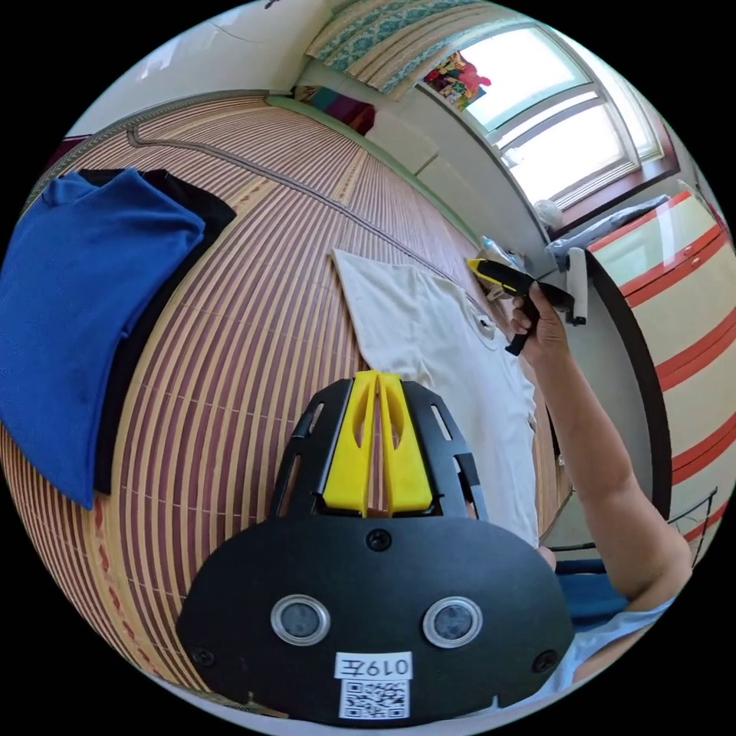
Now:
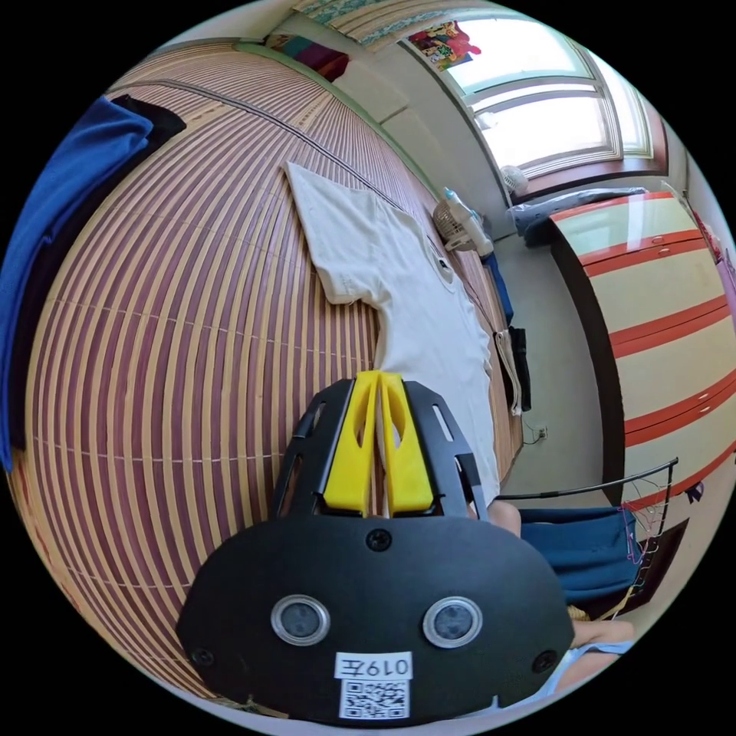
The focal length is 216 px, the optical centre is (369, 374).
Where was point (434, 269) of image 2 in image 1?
[474, 331]
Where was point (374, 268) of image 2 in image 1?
[416, 348]
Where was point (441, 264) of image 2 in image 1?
[482, 323]
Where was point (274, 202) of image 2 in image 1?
[325, 295]
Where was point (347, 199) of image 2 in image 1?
[390, 278]
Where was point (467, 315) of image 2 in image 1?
[510, 369]
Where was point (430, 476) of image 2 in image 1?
on the gripper
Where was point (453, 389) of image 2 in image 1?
[492, 450]
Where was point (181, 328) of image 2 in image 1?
[258, 420]
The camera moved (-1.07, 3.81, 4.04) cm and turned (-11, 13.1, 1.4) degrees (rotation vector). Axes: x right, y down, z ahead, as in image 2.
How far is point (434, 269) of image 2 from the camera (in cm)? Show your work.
Match in image 1: (474, 331)
Lens distortion: too large to triangulate
Depth ≈ 43.6 cm
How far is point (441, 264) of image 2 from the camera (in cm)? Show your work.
Match in image 1: (482, 323)
Lens distortion: too large to triangulate
Depth ≈ 47.2 cm
